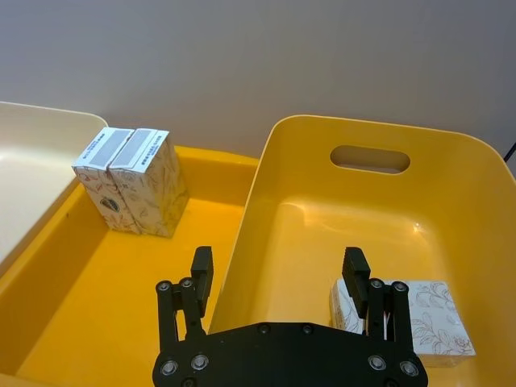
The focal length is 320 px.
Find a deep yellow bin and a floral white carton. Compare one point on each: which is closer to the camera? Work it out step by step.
Deep yellow bin: at (434, 219), depth ~ 34.7 cm
Floral white carton: at (146, 171), depth ~ 27.4 cm
Compare the depths: 27.4 < 34.7
Answer: floral white carton
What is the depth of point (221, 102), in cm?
32.8
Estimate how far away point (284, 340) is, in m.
0.11
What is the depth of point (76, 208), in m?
0.30
